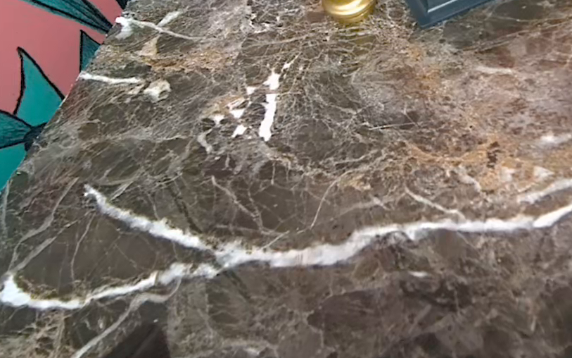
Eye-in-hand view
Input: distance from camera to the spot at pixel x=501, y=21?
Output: Roughly 21.0 centimeters
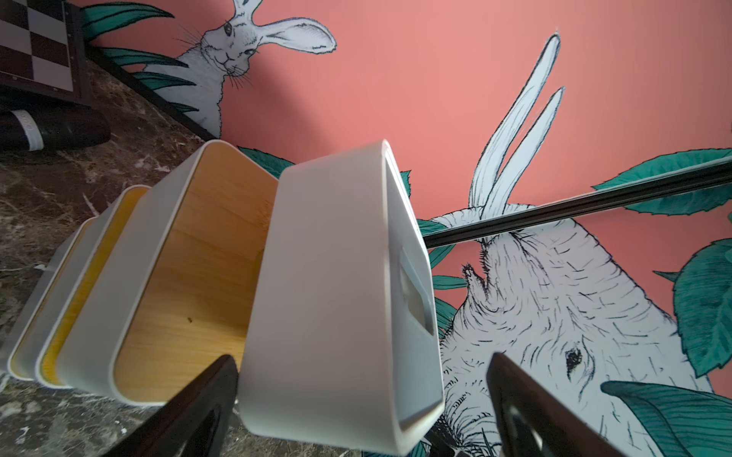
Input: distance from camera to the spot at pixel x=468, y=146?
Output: Roughly 52.3 centimeters
